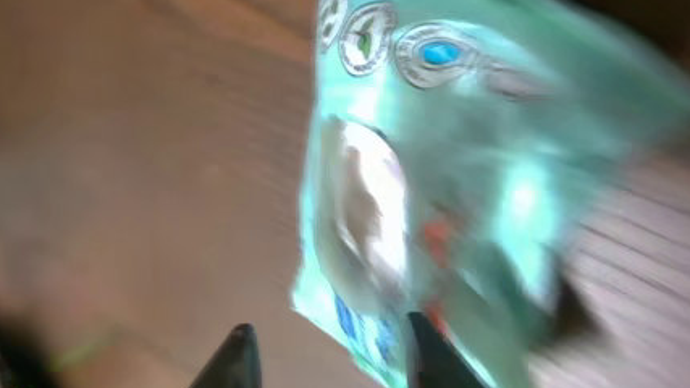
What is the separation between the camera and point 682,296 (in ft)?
0.371

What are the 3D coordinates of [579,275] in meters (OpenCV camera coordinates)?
(0.054, 0.019, 0.125)

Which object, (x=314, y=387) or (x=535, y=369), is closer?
(x=535, y=369)

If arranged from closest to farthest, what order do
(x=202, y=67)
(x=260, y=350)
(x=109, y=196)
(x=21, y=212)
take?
1. (x=202, y=67)
2. (x=260, y=350)
3. (x=109, y=196)
4. (x=21, y=212)

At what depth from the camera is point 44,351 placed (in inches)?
17.79

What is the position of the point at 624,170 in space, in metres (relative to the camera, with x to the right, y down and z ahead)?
(0.057, -0.005, 0.110)

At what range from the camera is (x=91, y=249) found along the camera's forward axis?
0.301 m

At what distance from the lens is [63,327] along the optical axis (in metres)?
0.389

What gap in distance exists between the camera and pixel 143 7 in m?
0.186

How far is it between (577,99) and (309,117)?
7.6 centimetres

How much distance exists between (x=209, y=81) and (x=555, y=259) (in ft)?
0.402

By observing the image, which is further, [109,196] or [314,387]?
[109,196]

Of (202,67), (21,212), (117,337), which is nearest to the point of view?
(202,67)

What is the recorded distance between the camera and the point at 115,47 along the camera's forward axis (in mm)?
206

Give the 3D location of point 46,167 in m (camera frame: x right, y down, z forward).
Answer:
(-0.176, -0.016, 0.298)

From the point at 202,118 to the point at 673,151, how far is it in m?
0.145

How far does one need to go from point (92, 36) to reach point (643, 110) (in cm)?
20.4

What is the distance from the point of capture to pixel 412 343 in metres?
0.082

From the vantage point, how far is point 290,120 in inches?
6.38

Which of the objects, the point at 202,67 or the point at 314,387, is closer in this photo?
the point at 202,67

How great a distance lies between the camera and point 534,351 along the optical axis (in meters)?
0.140

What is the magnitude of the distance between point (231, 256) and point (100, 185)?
98 millimetres

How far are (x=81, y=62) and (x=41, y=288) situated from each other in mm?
236
